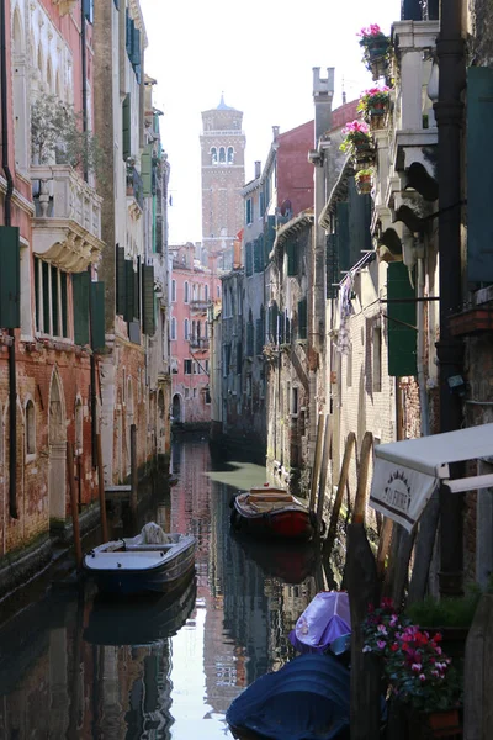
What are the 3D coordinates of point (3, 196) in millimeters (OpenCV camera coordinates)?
(-2951, -2099, 14367)

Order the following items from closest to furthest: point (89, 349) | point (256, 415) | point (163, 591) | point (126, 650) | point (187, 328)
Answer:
point (126, 650), point (163, 591), point (89, 349), point (256, 415), point (187, 328)

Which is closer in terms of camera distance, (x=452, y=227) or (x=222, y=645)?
(x=452, y=227)

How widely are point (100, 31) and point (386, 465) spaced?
2038 cm

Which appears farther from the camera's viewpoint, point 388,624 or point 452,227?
point 452,227

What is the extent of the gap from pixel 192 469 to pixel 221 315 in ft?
60.9

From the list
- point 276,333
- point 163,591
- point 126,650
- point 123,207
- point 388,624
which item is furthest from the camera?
point 276,333

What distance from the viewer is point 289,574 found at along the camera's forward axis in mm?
18125

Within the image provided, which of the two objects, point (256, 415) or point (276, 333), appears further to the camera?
point (256, 415)

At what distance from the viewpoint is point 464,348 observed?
29.8 ft

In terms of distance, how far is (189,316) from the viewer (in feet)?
223

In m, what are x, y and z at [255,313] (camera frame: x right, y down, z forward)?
(0.36, -2.20, 46.50)

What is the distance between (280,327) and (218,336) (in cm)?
2391

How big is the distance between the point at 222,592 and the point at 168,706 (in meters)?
6.23

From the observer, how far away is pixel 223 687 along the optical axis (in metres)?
11.1

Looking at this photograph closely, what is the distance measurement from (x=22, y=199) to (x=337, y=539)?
841 cm

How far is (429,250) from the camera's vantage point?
478 inches

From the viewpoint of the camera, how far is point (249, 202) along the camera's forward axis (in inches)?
1902

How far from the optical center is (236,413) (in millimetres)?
52500

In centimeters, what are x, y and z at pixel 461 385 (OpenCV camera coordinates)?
(162, 12, 895)

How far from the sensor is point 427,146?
9.98 m

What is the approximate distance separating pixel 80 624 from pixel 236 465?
27204 millimetres

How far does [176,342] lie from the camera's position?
67500 mm
